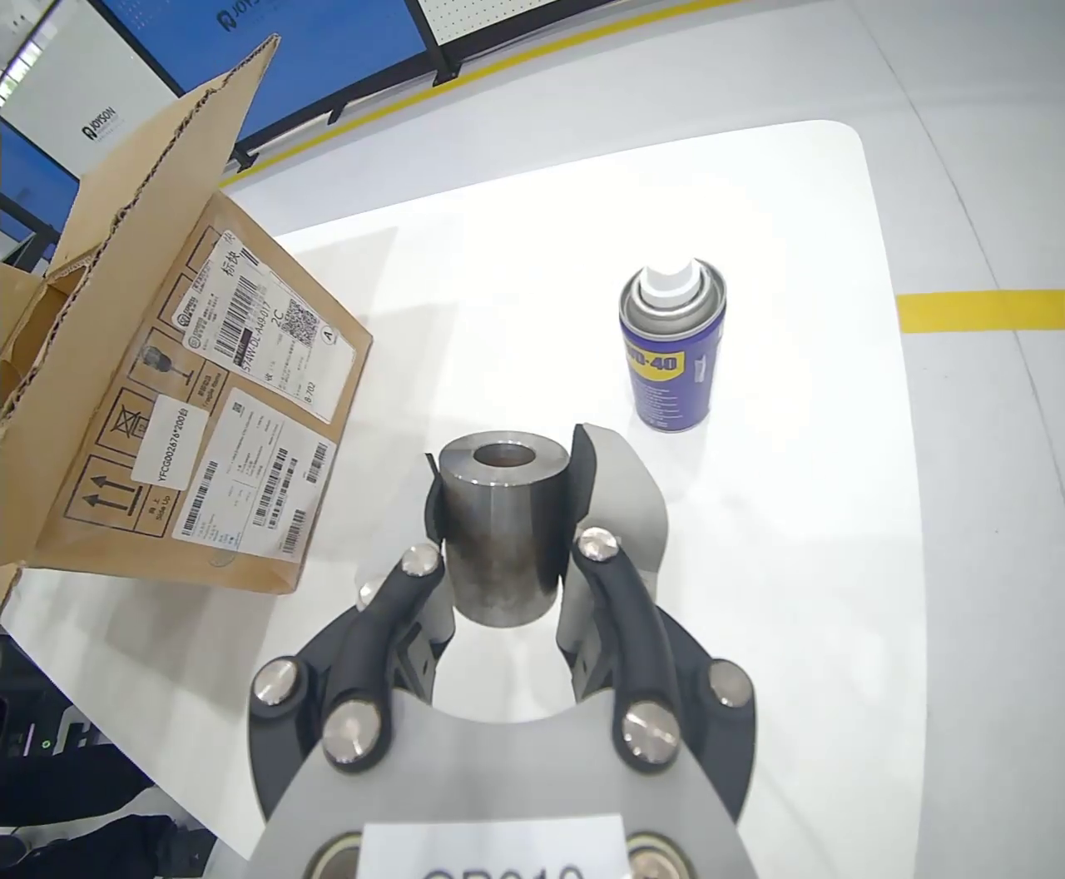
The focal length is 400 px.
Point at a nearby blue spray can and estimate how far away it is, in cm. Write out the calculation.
Position in the image: (674, 351)
Edge pixels: (623, 343), (720, 343)
Span in pixels = 720 - 623 = 97 px
True span ≈ 4.2 cm
Depth = focal length × true span / span in pixels = 400 × 4.2 / 97 = 17.3 cm
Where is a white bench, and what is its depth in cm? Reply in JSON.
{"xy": [790, 584], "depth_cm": 19.1}
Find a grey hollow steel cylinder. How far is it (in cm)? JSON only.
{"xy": [501, 534], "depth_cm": 9.7}
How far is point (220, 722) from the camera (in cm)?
28.0
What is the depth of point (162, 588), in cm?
35.1
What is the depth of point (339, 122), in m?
2.146
